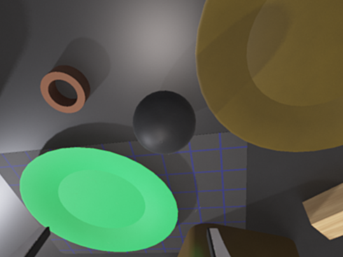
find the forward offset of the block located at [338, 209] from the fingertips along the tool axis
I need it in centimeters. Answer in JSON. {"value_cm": 17.1}
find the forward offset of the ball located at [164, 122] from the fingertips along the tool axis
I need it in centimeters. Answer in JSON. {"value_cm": 11.2}
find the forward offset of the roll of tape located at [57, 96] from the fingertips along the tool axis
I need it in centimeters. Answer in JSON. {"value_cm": 17.1}
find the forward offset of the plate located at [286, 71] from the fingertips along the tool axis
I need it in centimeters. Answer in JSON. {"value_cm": 14.8}
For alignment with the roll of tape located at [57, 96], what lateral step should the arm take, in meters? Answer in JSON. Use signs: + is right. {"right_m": -0.104}
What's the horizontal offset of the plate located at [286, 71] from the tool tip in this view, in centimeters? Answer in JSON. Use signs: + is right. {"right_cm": 13.8}
